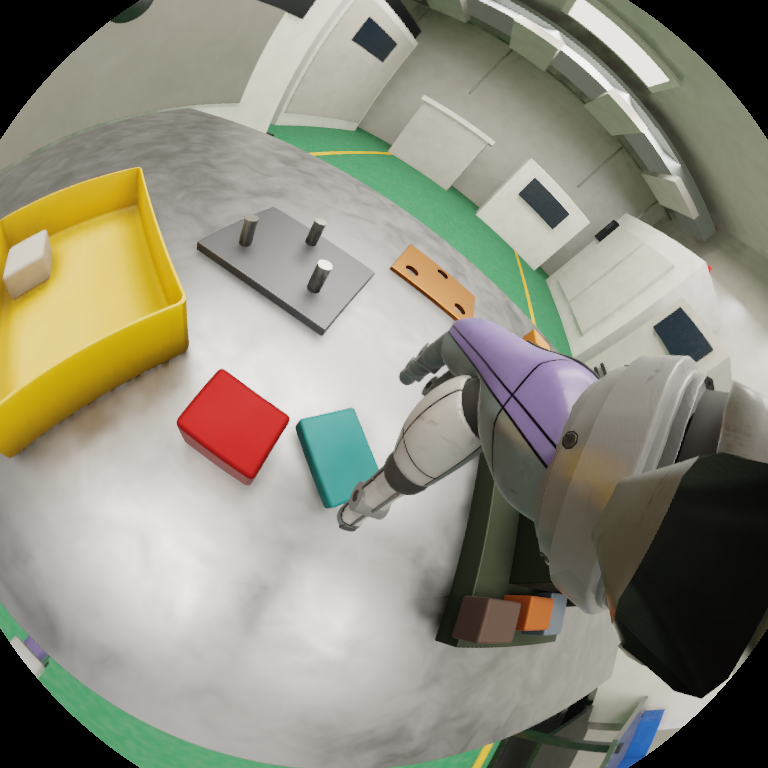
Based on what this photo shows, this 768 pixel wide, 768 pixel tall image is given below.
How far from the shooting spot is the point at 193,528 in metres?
0.13

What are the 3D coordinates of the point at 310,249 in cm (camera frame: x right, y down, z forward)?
(-9.0, -16.4, 30.0)

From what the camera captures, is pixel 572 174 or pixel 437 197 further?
pixel 572 174

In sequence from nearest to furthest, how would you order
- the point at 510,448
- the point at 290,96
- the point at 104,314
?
the point at 510,448, the point at 104,314, the point at 290,96

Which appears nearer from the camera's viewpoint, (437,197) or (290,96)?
(290,96)

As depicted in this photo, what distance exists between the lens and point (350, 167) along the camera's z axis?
292.9cm

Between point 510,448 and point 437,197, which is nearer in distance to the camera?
point 510,448

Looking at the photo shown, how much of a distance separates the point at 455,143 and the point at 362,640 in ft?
23.13

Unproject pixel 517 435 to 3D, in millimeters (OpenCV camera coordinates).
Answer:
(32, 12, 60)

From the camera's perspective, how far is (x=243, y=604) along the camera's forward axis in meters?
0.12

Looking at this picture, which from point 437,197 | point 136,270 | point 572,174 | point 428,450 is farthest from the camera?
point 572,174

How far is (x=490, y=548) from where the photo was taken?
0.695ft

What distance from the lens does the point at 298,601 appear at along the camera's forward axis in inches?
5.64

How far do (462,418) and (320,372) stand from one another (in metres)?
0.18

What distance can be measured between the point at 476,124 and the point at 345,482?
8.60 metres

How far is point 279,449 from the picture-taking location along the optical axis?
193 millimetres

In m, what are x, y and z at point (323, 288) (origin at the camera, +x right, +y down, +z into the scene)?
(-0.065, -0.103, 0.279)

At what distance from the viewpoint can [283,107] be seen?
252.0cm

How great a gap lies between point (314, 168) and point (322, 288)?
0.43 meters

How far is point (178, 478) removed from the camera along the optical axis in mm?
142

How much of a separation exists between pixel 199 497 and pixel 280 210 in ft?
1.25

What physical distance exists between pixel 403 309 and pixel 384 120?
8799 millimetres

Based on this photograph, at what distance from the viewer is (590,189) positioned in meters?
4.65
